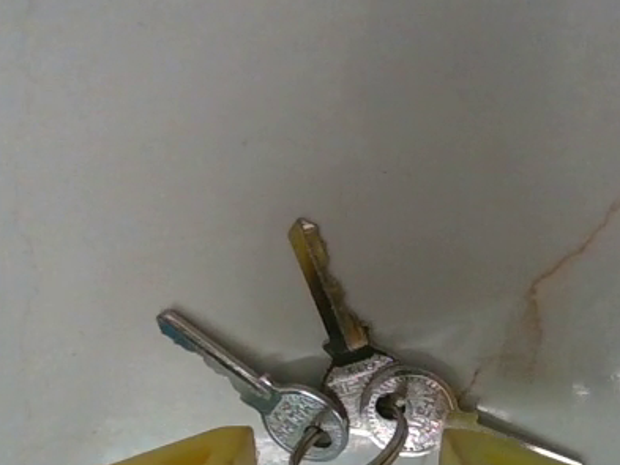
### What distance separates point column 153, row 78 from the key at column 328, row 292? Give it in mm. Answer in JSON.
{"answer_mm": 44}

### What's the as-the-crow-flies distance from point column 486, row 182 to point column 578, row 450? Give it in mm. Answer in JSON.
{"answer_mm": 49}

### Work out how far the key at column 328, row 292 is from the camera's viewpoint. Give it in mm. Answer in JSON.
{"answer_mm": 102}

